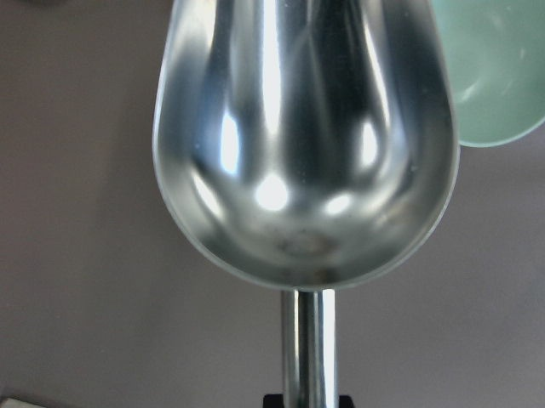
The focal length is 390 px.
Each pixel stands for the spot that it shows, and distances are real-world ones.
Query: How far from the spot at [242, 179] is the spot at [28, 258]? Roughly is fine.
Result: about 33 cm
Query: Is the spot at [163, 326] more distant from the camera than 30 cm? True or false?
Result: true
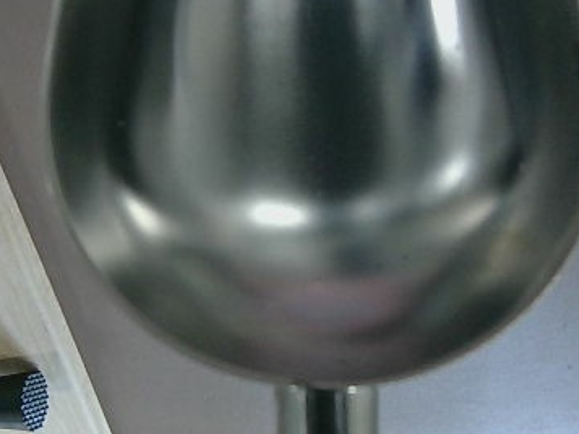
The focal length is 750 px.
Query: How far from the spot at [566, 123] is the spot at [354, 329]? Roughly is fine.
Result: about 10 cm
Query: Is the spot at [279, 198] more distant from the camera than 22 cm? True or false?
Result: false
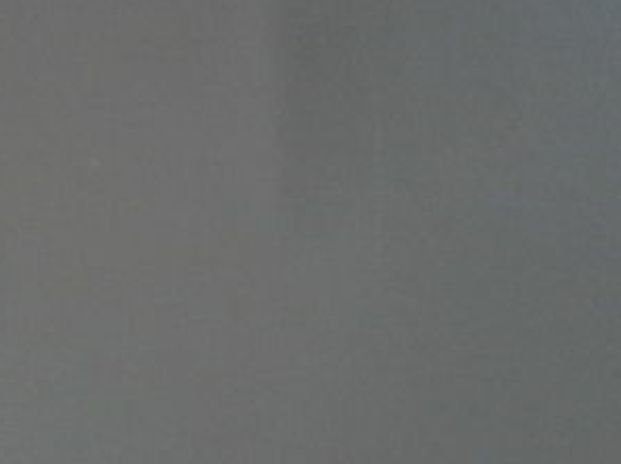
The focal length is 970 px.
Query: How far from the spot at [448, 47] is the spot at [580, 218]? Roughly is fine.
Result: about 5 cm
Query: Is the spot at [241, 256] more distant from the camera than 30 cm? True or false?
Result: false
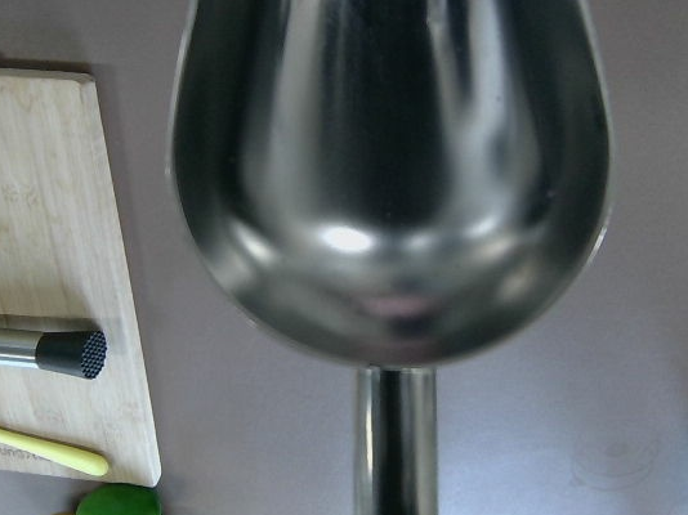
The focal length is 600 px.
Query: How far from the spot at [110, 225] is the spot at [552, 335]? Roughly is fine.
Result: about 29 cm
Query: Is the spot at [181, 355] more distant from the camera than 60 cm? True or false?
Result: false
